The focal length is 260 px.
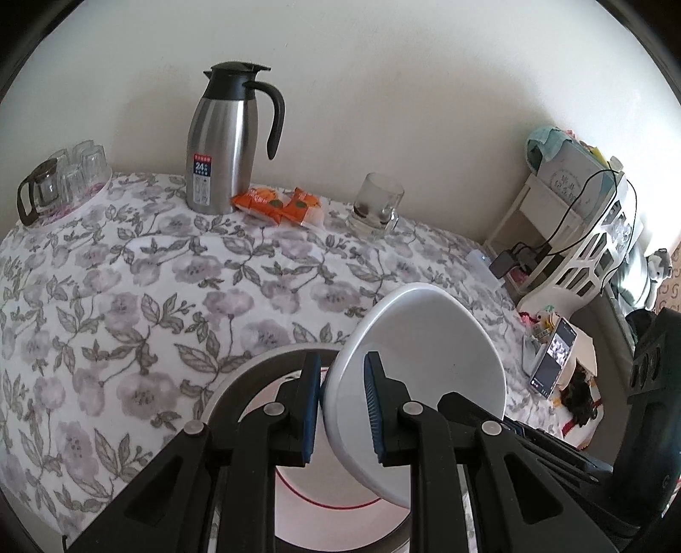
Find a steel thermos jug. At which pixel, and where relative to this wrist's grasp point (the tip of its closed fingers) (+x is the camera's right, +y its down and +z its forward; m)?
[225,141], offset (-0.182, -0.278, 0.209)

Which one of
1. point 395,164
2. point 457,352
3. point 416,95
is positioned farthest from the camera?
point 395,164

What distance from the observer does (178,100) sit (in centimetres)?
36.5

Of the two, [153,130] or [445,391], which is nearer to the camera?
[445,391]

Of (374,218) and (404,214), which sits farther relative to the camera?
(404,214)

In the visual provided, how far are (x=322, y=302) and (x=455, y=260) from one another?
0.377 m

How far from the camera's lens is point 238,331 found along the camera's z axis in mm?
305

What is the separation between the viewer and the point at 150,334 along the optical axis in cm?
25.7

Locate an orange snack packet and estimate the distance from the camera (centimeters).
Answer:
(276, 206), 44.0 centimeters

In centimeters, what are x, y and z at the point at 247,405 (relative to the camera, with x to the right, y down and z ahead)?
(-7.9, 9.8, 20.2)

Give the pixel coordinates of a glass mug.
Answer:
[376,204]

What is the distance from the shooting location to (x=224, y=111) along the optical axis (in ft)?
0.999

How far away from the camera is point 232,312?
0.320 meters

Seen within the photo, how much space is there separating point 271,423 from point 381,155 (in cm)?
59.7

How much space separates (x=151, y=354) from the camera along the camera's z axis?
243 mm

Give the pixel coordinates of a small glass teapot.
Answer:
(47, 187)

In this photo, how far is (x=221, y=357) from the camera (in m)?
0.277

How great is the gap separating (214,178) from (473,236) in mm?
728

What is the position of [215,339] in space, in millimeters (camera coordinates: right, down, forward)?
(-150, 56, 288)

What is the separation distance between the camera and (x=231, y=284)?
1.133 feet

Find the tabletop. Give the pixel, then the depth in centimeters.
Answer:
(127, 277), 28.8 centimeters

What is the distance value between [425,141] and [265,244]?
1.434 ft
